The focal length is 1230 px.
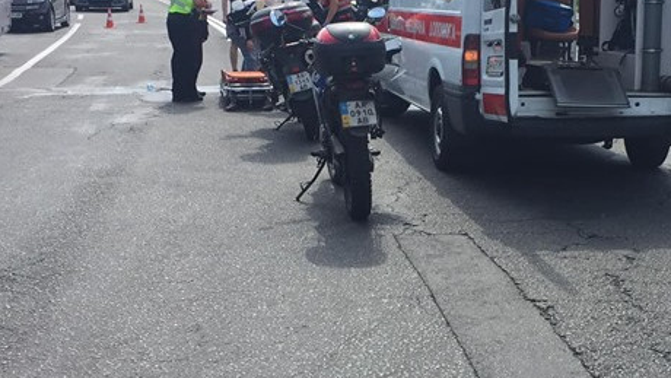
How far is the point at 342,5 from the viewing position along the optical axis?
13.0 m

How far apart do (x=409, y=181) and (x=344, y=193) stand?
1248 mm

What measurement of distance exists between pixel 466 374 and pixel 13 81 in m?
14.2

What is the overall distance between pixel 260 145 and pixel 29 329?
5964 mm

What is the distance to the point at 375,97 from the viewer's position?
870cm

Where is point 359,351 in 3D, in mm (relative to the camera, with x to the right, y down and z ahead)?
(112, 755, 5720)

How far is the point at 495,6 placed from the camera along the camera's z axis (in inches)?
354

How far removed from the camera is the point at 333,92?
28.6ft

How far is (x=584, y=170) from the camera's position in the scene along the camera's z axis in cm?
1047

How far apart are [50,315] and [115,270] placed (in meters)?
0.92

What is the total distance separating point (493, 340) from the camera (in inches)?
228

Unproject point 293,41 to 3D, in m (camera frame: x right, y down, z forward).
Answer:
(-0.37, -1.32, 11.12)

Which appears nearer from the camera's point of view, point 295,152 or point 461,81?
point 461,81

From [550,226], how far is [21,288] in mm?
3434

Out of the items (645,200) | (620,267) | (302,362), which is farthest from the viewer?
(645,200)

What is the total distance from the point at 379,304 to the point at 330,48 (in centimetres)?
267

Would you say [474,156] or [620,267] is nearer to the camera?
[620,267]

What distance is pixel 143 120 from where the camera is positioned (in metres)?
13.8

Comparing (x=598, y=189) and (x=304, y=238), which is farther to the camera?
(x=598, y=189)

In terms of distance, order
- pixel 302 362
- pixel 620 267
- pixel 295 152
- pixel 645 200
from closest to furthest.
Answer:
1. pixel 302 362
2. pixel 620 267
3. pixel 645 200
4. pixel 295 152

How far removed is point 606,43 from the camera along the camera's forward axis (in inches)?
459

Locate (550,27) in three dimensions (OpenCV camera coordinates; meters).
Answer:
(1.95, -1.47, 11.05)

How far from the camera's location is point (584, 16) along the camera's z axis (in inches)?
486
